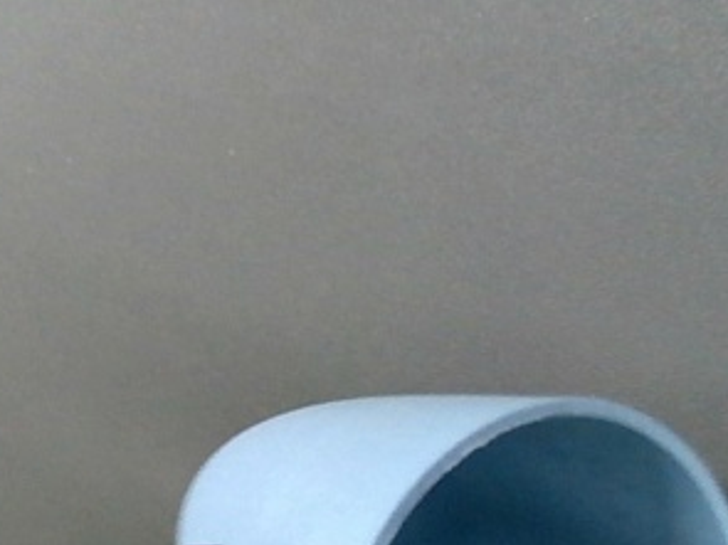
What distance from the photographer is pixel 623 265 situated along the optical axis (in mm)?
204

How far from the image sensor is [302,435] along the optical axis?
0.173 m

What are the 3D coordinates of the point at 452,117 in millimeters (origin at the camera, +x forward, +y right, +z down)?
(232, 21, -37)

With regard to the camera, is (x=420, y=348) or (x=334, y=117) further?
(x=334, y=117)

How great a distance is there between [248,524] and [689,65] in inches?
4.96

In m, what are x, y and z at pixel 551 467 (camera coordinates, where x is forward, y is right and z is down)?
(0.176, 0.034, 0.036)

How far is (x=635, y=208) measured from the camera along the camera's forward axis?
0.203m

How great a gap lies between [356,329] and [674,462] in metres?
0.107

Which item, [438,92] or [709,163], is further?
[438,92]

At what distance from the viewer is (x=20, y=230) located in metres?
0.347

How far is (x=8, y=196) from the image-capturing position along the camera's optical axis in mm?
352

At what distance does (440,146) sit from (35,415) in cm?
18.9

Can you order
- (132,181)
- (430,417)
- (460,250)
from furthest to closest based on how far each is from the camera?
(132,181), (460,250), (430,417)

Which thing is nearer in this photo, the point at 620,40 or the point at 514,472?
the point at 514,472

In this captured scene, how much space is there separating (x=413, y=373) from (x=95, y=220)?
0.139 meters

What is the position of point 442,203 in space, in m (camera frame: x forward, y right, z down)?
(0.233, 0.019, -0.017)

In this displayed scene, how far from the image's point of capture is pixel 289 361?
26.1 centimetres

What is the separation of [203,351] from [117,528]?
0.071 meters

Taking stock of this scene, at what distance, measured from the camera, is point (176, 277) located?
11.51 inches

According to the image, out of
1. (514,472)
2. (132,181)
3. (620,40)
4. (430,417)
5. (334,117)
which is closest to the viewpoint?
(430,417)

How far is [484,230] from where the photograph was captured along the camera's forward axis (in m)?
0.225

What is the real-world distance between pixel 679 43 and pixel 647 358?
6.5cm

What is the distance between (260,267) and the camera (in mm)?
270
